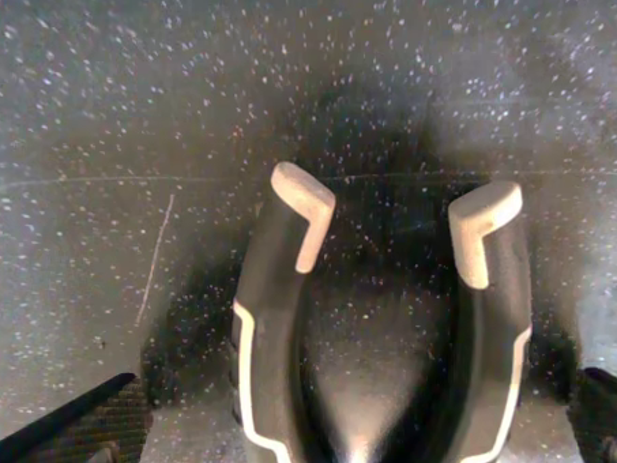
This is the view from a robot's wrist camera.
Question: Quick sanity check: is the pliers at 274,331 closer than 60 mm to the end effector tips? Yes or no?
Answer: Yes

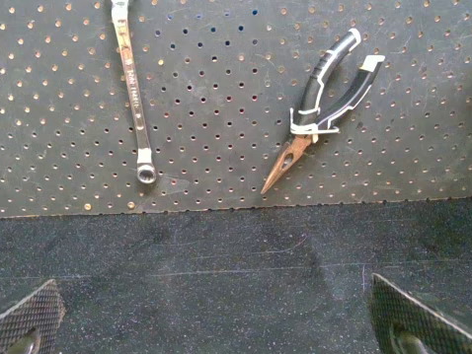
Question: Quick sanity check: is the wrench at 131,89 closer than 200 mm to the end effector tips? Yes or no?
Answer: No

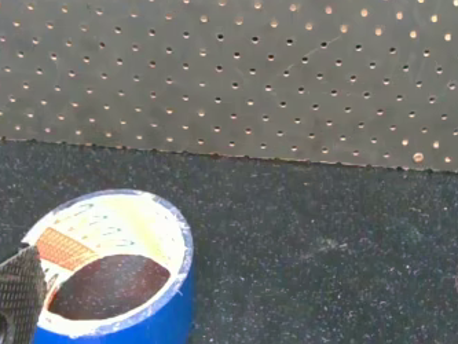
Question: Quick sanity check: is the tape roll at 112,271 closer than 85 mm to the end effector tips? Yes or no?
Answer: No

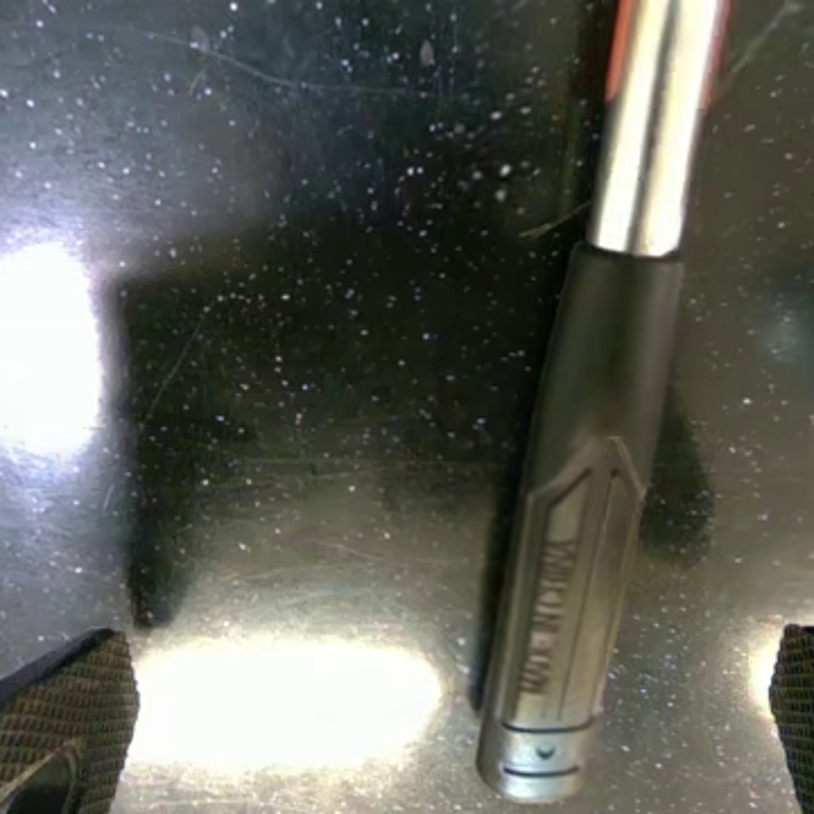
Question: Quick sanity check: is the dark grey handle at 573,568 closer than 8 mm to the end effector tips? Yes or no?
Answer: No

